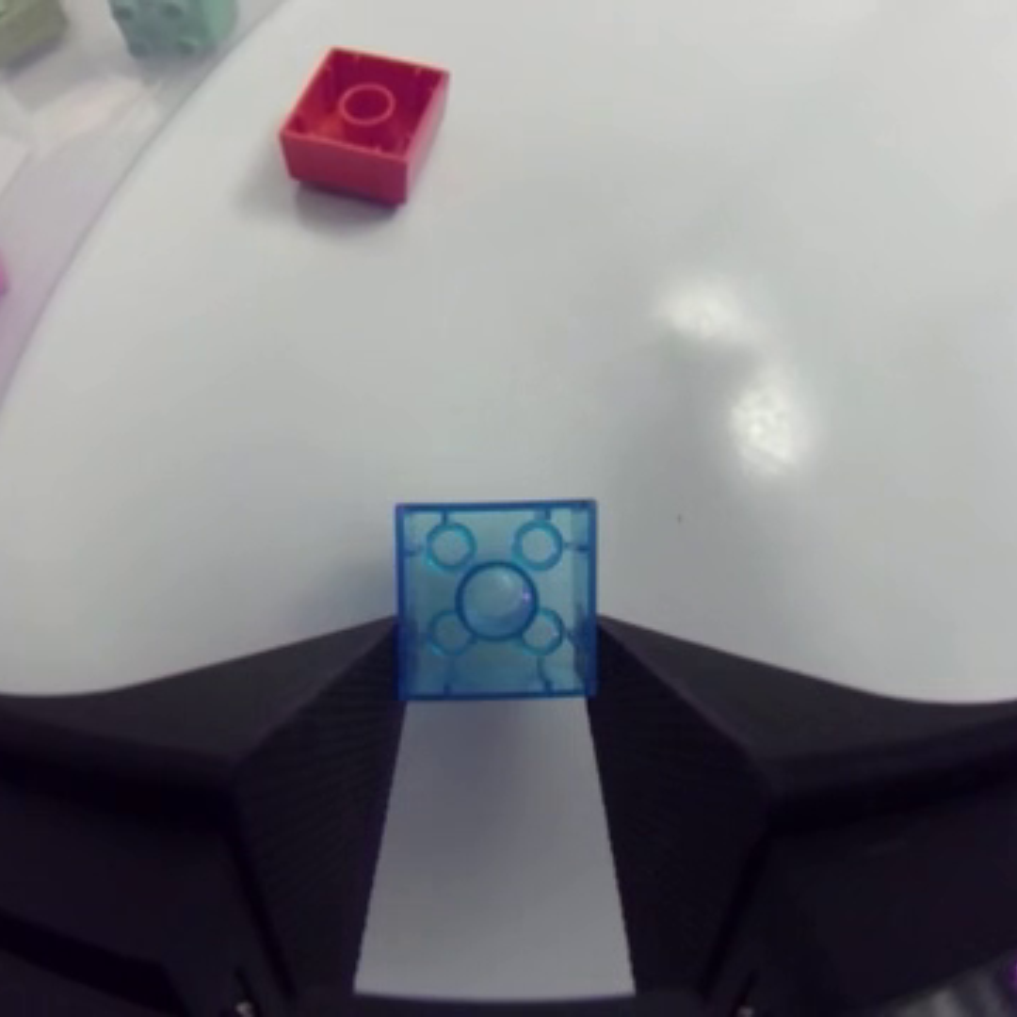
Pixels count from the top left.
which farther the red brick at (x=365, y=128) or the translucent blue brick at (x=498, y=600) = the red brick
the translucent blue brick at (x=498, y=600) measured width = 32 millimetres
